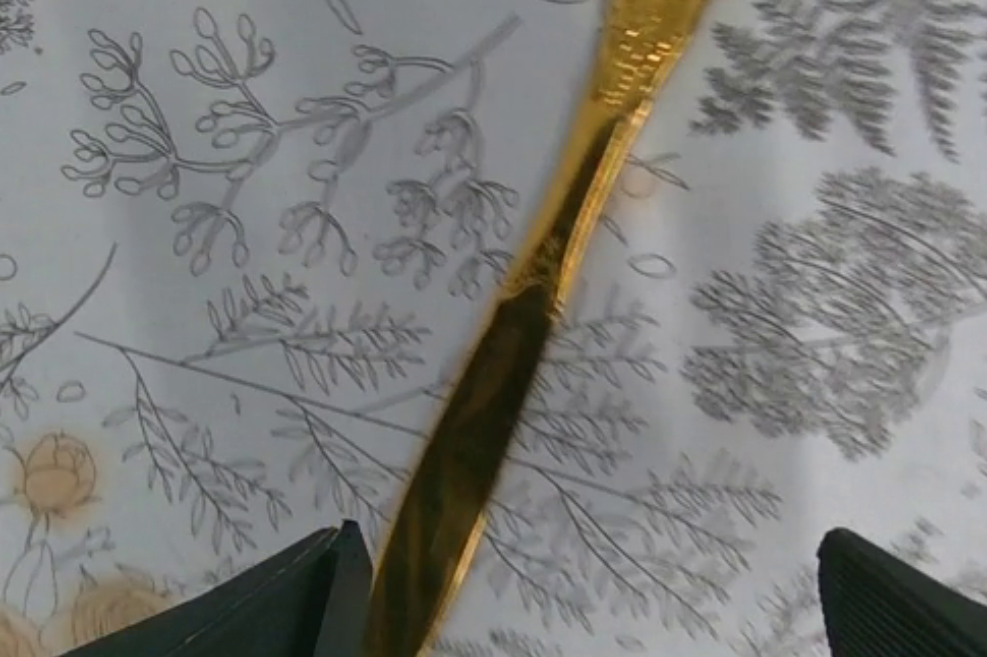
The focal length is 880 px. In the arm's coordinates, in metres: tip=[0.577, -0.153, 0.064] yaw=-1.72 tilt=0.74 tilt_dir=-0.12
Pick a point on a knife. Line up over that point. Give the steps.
Knife: pixel (517, 338)
Where the gripper would land: (596, 487)
Error right in the image ≈ -0.017 m
Error up in the image ≈ 0.032 m
Image right, in the arm's axes = (cos(yaw), sin(yaw)) = (cos(-1.72), sin(-1.72)) = (-0.149, -0.989)
Image up, in the arm's axes = (-sin(yaw), cos(yaw)) = (0.989, -0.149)
Move = error right × image right + error up × image up = -0.017 × (-0.149, -0.989) + 0.032 × (0.989, -0.149) = (0.034, 0.012) m
New position = tip + move = (0.577, -0.153) + (0.034, 0.012) = (0.611, -0.141) m
Length of the move = √(0.034² + 0.012²) = 0.036 m
Already lined up (within 0.02 m)? 0.036 ≥ 0.02, so no
